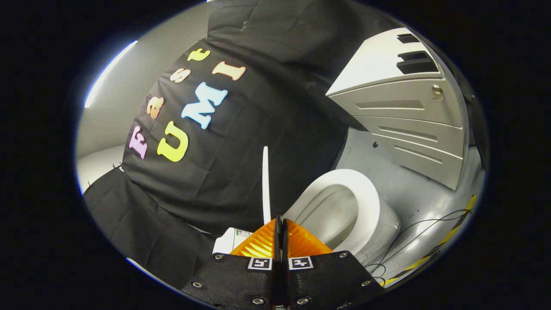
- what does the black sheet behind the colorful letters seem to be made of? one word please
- fabric
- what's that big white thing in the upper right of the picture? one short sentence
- it's a white cabinet with what look like drawers or grooved panels on its front.
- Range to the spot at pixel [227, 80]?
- about 0.913 meters
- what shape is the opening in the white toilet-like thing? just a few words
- a rounded oval
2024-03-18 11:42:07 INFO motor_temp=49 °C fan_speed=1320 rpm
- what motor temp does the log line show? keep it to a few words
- 49 °C
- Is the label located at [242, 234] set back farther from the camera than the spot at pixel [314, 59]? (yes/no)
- no
